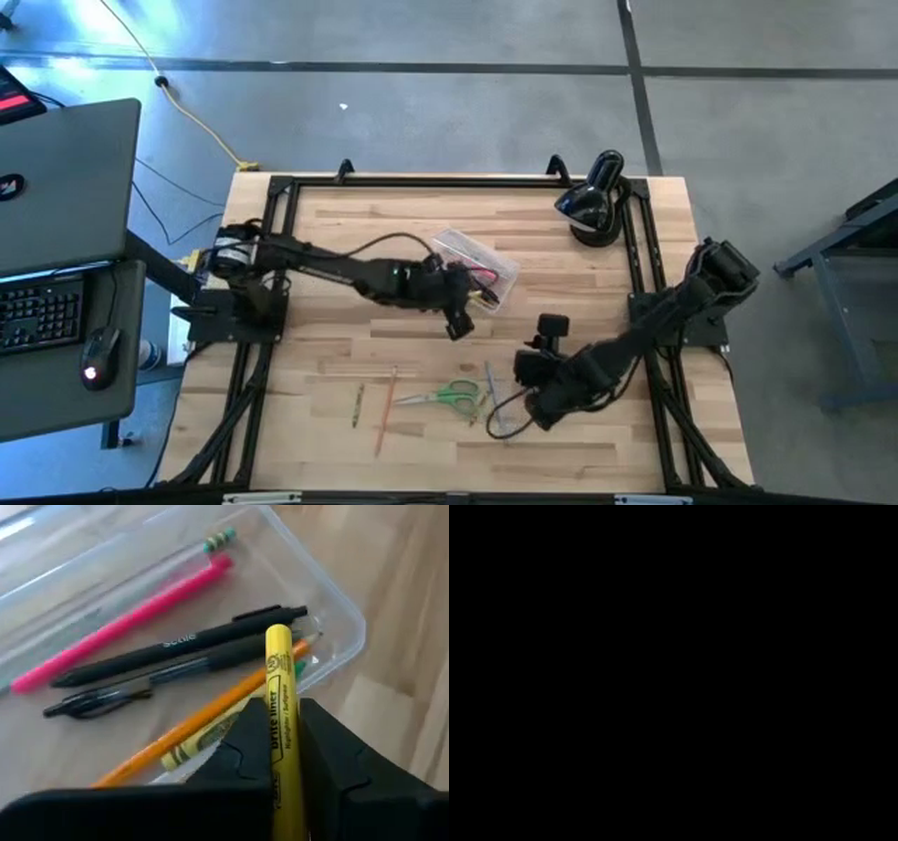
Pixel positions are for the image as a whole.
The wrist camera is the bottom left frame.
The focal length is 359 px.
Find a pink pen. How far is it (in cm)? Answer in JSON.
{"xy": [118, 625], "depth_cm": 20.1}
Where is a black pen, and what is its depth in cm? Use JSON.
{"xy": [180, 651], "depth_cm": 19.7}
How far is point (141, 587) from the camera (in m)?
0.219
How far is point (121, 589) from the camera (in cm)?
21.8
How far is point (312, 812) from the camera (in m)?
0.077
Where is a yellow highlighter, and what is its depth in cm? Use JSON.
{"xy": [281, 733], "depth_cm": 8.9}
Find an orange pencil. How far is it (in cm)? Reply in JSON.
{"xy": [180, 726], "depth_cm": 18.8}
